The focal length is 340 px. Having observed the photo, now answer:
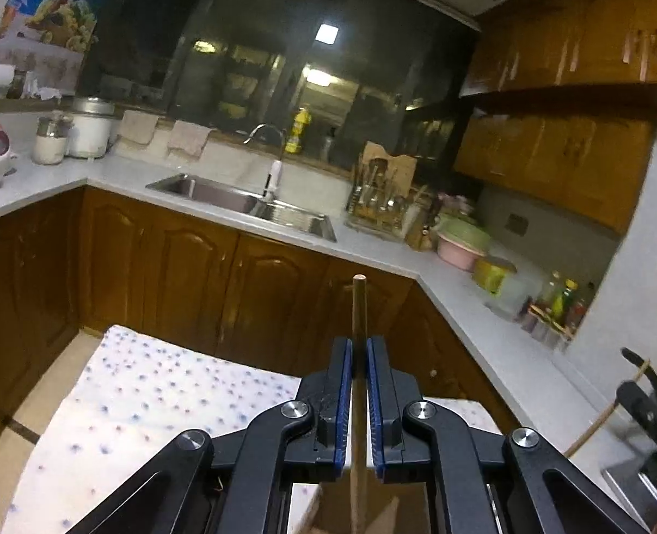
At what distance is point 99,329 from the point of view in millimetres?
1299

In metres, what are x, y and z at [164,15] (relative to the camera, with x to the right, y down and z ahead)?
(-1.016, -1.468, 1.398)

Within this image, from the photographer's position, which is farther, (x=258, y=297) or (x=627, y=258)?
(x=258, y=297)

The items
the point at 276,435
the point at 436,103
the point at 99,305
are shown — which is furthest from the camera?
the point at 436,103

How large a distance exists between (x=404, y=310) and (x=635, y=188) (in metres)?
0.974

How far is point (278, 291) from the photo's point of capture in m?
1.296

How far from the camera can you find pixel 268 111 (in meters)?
1.680

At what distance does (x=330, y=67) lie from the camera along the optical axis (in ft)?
5.341

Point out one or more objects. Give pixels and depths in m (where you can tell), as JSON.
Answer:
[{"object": "steel sink", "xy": [241, 200], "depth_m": 1.501}, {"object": "wooden chopstick", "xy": [358, 306], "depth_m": 0.130}, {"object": "pale kitchen counter", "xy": [382, 246]}]

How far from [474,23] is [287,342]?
207.4cm

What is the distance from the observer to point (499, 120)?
1385mm

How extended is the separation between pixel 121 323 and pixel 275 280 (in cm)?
76.2

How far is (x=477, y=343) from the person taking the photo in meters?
0.848

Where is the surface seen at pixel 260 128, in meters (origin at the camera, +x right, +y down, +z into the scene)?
(-0.351, -0.693, 1.570)

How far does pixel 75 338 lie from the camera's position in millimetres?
1214

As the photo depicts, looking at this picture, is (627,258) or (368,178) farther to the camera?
(368,178)

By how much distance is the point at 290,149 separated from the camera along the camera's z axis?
5.215 ft

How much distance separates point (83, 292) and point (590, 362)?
1.926 metres
